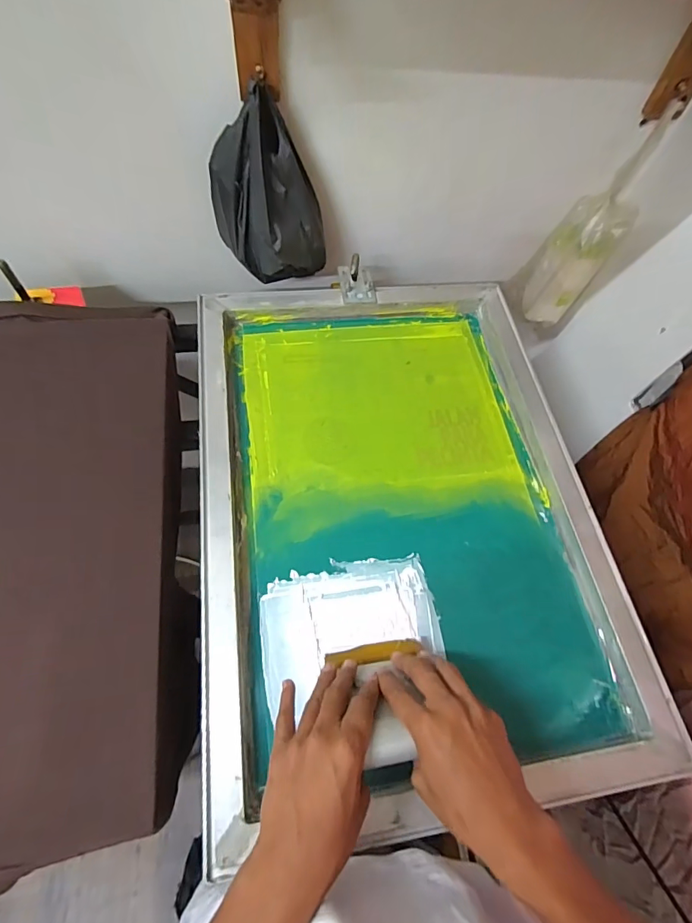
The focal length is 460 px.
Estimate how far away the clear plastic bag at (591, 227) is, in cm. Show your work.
Opposite edges: (682, 102), (522, 315)
Physical span ≈ 45.6 cm
Span in pixels = √((682 − 522)² + (315 − 102)²) = 266 px
Depth = focal length × physical span / span in pixels = 460 × 45.6 / 266 = 78.9 cm
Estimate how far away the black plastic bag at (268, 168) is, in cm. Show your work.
Opposite edges: (252, 83), (319, 272)
Physical span ≈ 26.9 cm
Span in pixels = √((319 − 252)² + (272 − 83)²) = 201 px
Depth = focal length × physical span / span in pixels = 460 × 26.9 / 201 = 61.6 cm
